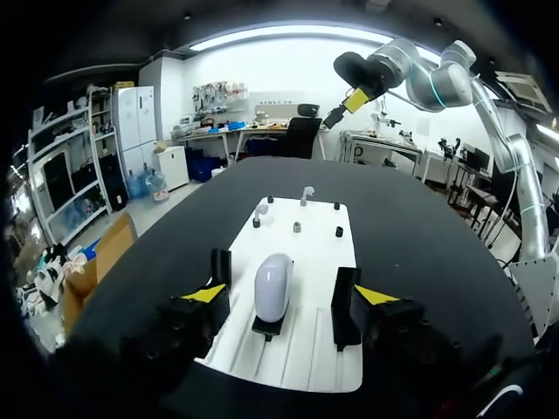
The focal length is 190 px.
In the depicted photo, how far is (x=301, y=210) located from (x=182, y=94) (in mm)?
4037

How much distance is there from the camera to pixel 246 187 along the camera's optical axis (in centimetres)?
42.1

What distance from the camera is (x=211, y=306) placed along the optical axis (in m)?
0.078

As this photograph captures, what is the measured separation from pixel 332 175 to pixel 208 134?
264.9 cm

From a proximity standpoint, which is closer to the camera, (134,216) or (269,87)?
(134,216)

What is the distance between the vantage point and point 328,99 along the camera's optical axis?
2.426 m

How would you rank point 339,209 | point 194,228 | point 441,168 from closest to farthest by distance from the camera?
point 194,228 → point 339,209 → point 441,168

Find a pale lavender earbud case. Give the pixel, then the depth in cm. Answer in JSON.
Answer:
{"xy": [272, 286], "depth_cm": 12.1}

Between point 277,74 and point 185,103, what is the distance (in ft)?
6.260

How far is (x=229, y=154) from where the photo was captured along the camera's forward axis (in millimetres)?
2665

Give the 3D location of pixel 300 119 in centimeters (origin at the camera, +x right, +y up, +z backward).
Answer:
(9.3, 109.5, -179.6)

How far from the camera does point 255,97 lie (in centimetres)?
256.3

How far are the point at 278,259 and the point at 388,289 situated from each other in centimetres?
13.8

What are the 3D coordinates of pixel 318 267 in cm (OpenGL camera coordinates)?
(3.0, -5.5, -20.5)

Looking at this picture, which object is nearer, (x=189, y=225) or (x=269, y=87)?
(x=189, y=225)

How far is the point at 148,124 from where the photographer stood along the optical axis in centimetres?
212.9

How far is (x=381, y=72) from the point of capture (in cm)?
21.2

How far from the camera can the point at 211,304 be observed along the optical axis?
0.262 ft
